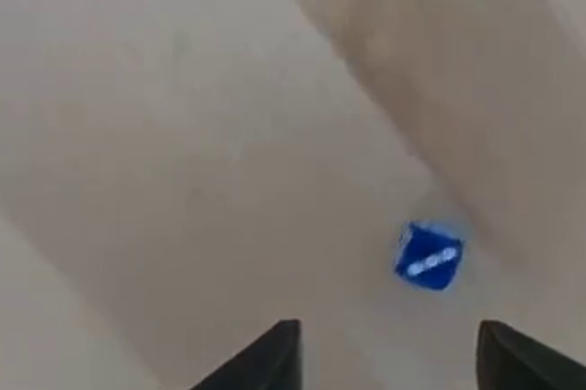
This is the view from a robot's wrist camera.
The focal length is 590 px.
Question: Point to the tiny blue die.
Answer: [428, 257]

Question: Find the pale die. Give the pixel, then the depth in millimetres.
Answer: not in view

